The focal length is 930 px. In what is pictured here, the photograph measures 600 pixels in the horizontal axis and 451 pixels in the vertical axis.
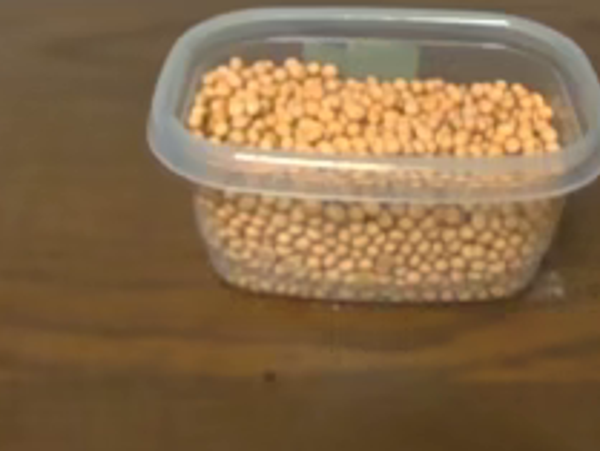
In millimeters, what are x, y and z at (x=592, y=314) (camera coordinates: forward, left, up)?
(347, -109, -33)

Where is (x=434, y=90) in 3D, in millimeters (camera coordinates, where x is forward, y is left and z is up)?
(374, -55, 55)

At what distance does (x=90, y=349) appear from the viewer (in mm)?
331

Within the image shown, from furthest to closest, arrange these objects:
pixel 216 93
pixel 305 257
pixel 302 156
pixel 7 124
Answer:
pixel 7 124, pixel 216 93, pixel 305 257, pixel 302 156

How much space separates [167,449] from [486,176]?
0.13 metres

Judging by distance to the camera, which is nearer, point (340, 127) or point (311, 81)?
point (340, 127)

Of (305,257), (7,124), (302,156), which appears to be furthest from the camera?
(7,124)

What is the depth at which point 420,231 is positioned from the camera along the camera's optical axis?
0.32 m

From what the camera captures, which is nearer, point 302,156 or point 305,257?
point 302,156

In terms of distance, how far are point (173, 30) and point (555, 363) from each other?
1.019 feet

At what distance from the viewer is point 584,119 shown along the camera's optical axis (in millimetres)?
323

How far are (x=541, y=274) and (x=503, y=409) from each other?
0.07 m

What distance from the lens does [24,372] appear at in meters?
0.32

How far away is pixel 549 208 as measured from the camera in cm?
31.9

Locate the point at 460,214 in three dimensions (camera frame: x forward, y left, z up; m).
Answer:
(0.314, -0.054, 0.004)

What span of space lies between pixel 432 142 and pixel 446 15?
7.0cm

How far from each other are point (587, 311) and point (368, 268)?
85 millimetres

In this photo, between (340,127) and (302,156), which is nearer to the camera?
(302,156)

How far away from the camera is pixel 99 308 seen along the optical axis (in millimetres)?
347

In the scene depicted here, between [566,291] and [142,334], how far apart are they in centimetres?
16.1

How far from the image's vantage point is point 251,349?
0.33 m

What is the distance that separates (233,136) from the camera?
337 mm

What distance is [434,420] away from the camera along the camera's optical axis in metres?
0.31
